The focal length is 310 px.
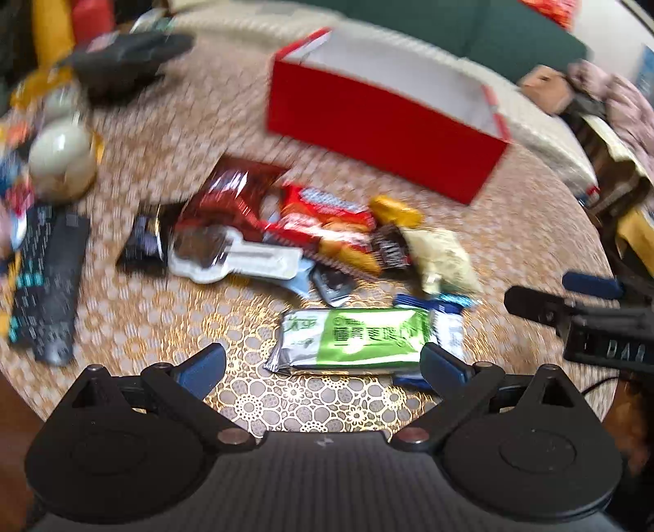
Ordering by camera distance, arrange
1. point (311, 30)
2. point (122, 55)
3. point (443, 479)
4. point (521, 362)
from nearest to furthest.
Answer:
point (443, 479) → point (521, 362) → point (122, 55) → point (311, 30)

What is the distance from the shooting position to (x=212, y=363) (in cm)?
11.8

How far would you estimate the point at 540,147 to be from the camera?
0.816 meters

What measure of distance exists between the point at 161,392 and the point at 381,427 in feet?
0.567

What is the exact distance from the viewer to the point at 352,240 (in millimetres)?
232

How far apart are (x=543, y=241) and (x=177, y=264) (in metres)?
0.465

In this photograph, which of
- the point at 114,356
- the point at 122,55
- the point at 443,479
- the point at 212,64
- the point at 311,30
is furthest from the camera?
the point at 311,30

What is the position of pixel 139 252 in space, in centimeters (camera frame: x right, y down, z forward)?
(-15.0, -1.7, 21.7)

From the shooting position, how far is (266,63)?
49.9 centimetres

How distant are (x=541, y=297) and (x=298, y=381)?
0.556 ft

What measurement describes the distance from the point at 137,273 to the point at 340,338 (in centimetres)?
17.7

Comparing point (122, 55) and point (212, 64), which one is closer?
point (122, 55)

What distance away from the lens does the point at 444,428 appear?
0.203 feet

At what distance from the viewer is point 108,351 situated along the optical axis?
0.187m

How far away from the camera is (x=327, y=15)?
1.150 m

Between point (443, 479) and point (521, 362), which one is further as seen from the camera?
point (521, 362)

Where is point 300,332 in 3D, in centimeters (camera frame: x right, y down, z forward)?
(-1.6, 4.2, 21.3)

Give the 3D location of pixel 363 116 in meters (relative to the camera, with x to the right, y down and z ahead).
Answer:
(0.044, -0.168, 0.299)

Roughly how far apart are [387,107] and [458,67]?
1.165 metres

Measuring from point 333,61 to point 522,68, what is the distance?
4.313 ft

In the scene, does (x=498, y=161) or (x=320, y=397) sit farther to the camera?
(x=498, y=161)

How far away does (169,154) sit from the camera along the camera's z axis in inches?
12.20

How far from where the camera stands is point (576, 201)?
481 millimetres
